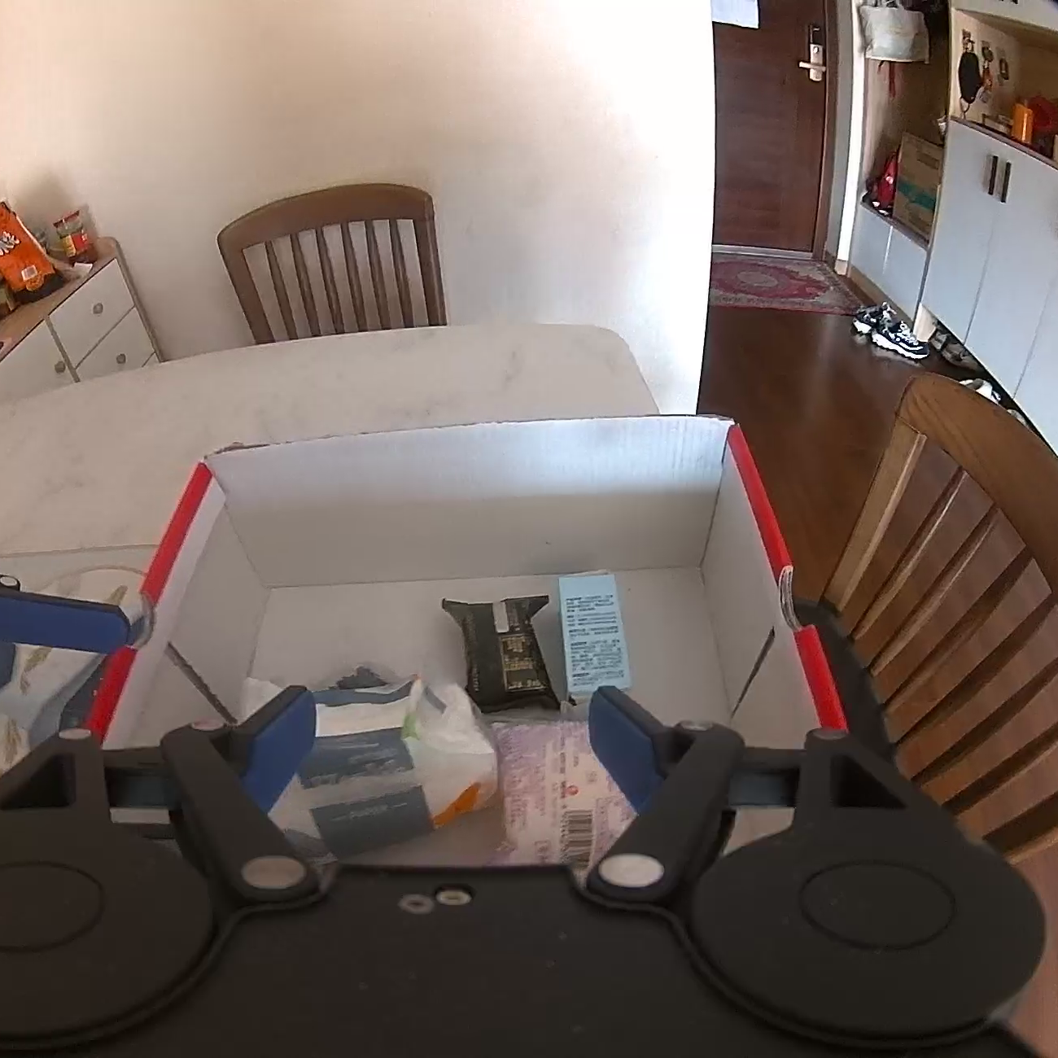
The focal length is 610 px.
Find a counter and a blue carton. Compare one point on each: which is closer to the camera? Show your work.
Counter: pixel (306, 391), depth ≈ 54.6 cm
Blue carton: pixel (595, 640), depth ≈ 28.9 cm
Depths: 28.9 < 54.6
Closer: blue carton
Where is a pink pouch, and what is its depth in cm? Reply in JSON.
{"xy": [566, 794], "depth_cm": 22.6}
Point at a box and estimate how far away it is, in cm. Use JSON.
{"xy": [469, 489], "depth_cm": 31.6}
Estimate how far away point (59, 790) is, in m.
0.07
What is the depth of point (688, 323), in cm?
121.2
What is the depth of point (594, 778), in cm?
22.9
